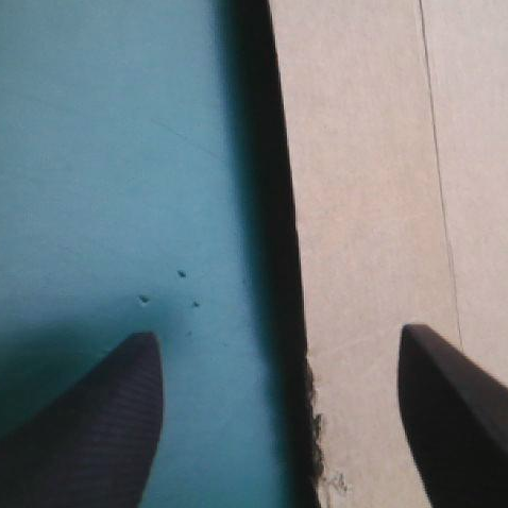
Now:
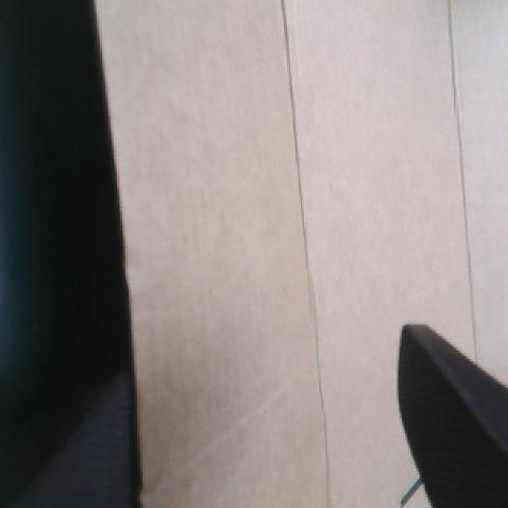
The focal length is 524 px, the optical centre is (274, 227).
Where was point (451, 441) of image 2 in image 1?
on the gripper
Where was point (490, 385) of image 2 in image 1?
on the gripper
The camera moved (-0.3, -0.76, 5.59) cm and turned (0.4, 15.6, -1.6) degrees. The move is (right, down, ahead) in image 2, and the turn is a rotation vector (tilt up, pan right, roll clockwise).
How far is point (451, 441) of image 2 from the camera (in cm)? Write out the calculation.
In image 1: it moves with the camera, so can't triangulate
Depth by eye ≈ 8.9 cm
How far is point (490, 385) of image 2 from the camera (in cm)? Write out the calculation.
In image 1: it moves with the camera, so can't triangulate
Depth by eye ≈ 8.9 cm
